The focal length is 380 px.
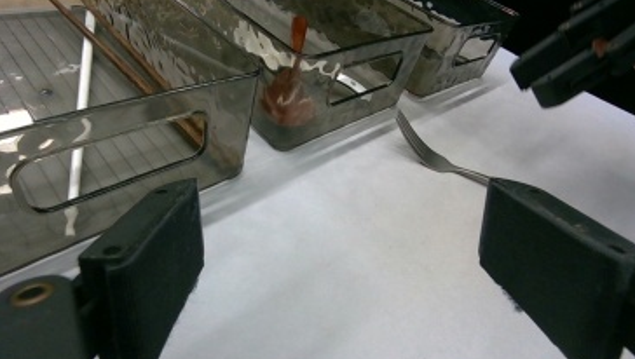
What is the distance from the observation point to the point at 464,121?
1.223 feet

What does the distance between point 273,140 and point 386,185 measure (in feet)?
0.29

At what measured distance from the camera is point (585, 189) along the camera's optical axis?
13.23 inches

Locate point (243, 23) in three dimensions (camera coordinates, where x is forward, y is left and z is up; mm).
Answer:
(242, 48, 101)

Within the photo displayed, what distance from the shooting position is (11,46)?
11.07 inches

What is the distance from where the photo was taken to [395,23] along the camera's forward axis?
33.4 cm

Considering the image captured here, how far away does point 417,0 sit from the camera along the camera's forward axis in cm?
49.3

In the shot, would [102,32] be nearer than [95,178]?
No

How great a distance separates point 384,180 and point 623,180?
0.26m

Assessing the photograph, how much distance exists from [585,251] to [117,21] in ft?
1.15

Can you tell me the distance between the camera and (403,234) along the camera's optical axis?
24.5 centimetres

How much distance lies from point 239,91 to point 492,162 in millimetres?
238

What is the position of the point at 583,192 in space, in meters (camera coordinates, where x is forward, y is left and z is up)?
(0.332, -0.233, -0.011)

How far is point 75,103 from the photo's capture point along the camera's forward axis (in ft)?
0.83

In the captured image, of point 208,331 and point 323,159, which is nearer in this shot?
point 208,331

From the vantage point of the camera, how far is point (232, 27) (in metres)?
0.25

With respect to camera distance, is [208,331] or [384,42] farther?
[384,42]

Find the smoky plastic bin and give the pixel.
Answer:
(117, 138)
